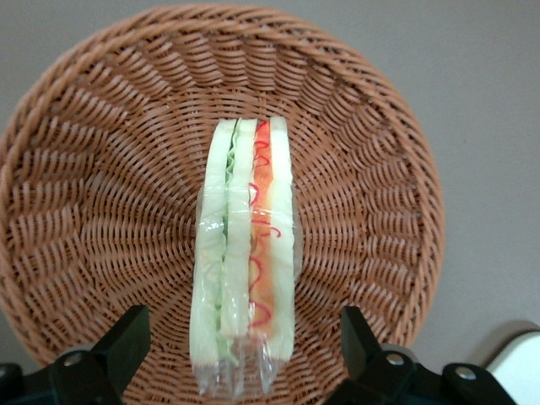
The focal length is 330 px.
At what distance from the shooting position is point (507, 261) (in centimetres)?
28.4

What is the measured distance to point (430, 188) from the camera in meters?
0.209

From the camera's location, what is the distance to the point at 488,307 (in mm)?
289

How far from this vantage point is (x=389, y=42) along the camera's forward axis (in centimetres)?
24.9

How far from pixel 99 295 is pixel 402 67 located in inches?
11.64

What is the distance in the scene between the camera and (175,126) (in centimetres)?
23.7

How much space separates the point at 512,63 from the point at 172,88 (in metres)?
0.263

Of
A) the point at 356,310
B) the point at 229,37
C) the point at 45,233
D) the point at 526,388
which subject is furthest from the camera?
the point at 526,388

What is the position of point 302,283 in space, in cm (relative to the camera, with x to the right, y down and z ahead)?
(2.4, 6.0, 25.6)

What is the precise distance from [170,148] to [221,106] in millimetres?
48

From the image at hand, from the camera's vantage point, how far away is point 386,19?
247 millimetres

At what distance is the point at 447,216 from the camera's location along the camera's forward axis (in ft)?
0.899

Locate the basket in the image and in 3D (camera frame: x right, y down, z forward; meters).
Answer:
(101,194), at (-0.127, -0.009, 0.243)

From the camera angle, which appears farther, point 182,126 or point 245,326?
point 182,126

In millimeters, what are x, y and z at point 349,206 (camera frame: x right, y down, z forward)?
(59, 0, 248)

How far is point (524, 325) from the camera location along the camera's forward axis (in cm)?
29.4

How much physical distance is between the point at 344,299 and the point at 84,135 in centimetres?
22.7

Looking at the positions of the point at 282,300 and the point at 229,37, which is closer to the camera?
the point at 282,300
